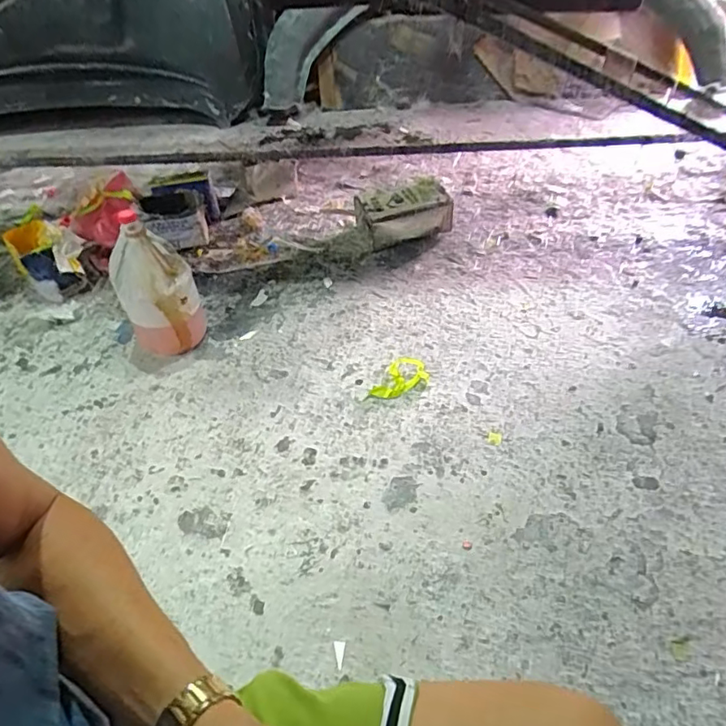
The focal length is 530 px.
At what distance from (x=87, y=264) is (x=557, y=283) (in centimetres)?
120.2

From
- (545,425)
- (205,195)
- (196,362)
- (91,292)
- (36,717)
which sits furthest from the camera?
(205,195)

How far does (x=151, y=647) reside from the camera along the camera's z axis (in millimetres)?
319

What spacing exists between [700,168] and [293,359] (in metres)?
1.464

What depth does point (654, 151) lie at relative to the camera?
1568 millimetres

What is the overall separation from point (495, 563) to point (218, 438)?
1.802ft

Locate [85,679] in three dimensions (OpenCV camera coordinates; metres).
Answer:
(-0.169, 0.193, 0.322)

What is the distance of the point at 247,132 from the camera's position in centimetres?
201.7

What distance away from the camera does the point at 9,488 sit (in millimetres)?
324

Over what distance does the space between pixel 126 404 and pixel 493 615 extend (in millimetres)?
794

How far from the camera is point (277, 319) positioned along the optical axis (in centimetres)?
126.7

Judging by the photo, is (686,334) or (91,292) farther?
(91,292)

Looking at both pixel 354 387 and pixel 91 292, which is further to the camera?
pixel 91 292

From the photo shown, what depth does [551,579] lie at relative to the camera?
817 mm

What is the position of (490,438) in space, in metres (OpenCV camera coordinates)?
(0.241, 0.142, 1.001)

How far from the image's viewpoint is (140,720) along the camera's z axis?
30.4 centimetres

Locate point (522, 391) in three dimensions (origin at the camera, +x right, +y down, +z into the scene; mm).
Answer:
(327, 59, 1082)

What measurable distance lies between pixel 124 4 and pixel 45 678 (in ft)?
7.398

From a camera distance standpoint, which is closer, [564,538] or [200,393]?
[564,538]

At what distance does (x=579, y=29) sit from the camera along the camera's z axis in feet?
5.065

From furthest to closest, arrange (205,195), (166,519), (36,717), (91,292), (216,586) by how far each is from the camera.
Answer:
(205,195) > (91,292) > (166,519) > (216,586) > (36,717)

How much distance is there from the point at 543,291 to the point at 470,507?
640 mm

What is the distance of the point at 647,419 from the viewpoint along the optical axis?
1020mm
